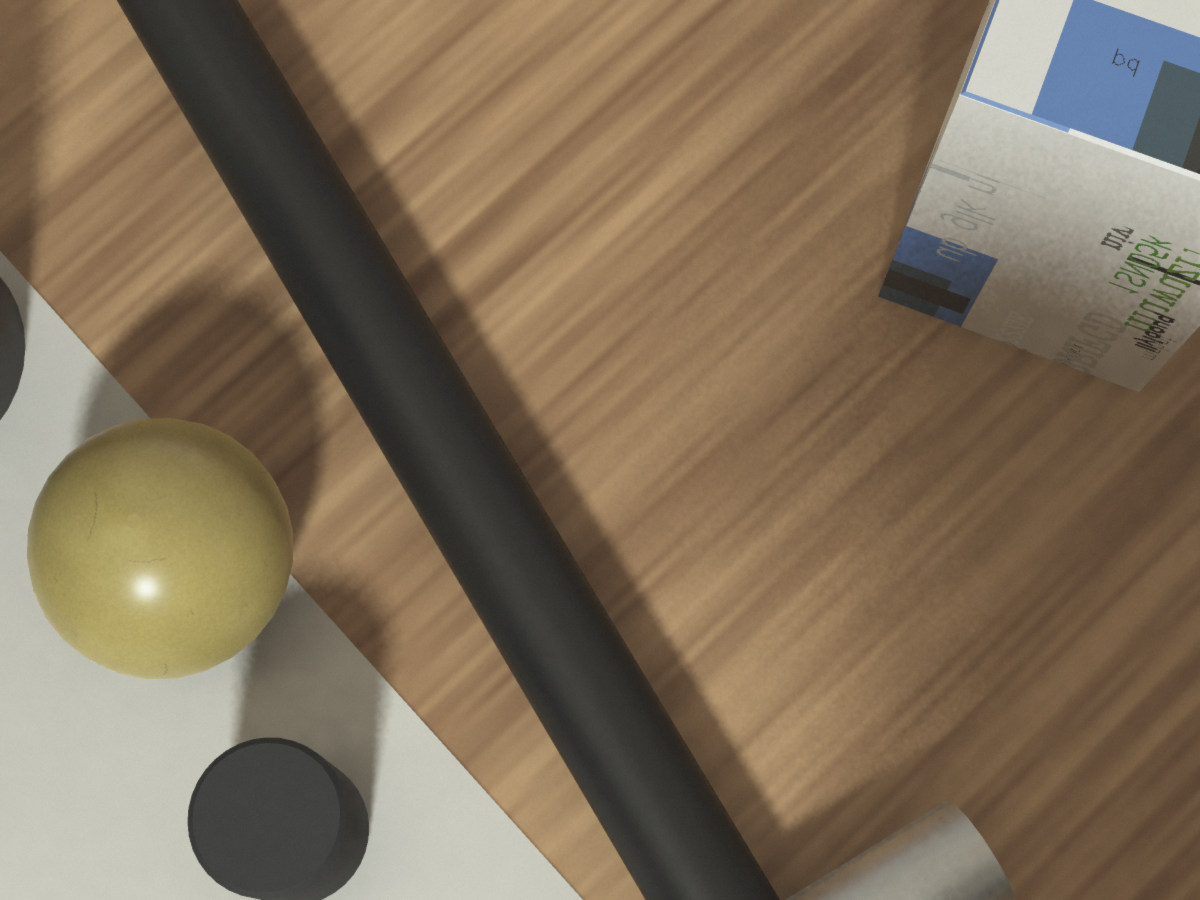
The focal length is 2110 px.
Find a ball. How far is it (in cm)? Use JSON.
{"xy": [159, 548], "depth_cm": 43.1}
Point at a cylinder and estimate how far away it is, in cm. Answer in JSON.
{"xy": [277, 822], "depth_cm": 42.9}
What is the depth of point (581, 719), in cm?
45.4
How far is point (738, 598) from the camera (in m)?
0.48
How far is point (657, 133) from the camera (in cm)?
51.3
